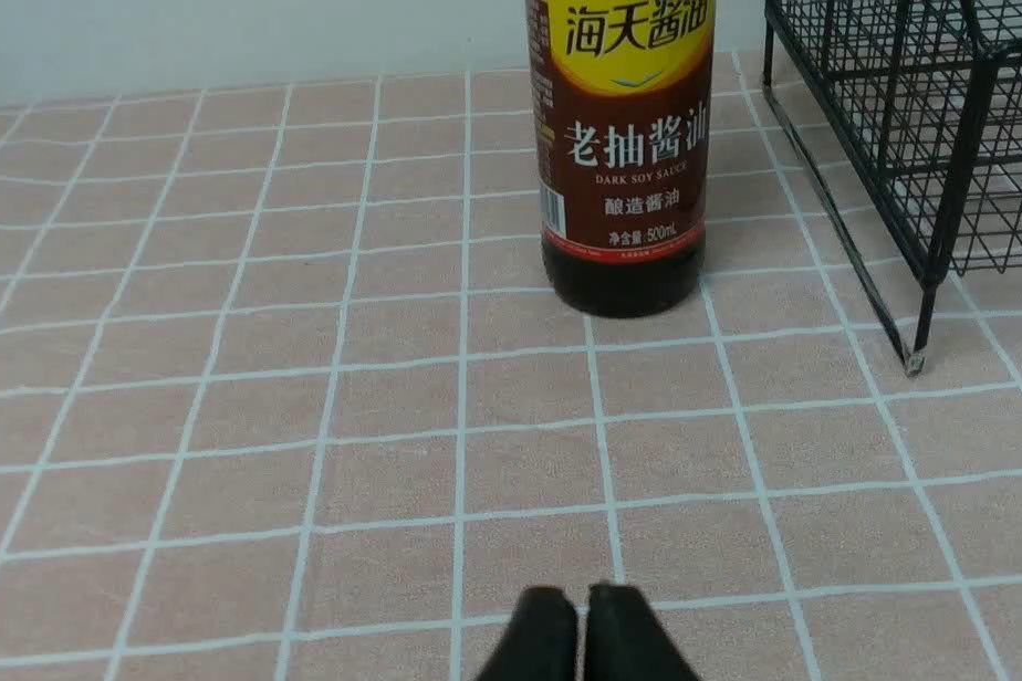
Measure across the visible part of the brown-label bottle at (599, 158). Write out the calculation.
True size ≈ 6.3 cm
Endpoints: (536, 158), (707, 158)
Size in the image = 707 - 536 = 171 px
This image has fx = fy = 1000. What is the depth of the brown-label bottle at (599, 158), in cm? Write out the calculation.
Depth = focal length * true size / size in the image = 1000 * 6.3 / 171 = 36.8 cm
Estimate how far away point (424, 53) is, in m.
0.57
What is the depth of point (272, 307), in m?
0.42
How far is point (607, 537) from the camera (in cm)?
32.1
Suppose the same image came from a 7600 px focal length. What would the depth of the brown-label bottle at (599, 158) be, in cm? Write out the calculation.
Depth = focal length * true size / size in the image = 7600 * 6.3 / 171 = 280.0 cm
